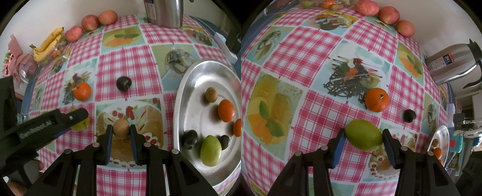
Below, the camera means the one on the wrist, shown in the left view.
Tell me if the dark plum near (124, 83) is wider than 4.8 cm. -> No.
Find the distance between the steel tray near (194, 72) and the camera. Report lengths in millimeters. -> 105 mm.
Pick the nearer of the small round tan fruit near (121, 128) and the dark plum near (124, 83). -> The small round tan fruit.
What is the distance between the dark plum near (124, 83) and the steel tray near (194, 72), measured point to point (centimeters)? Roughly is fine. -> 12 cm.
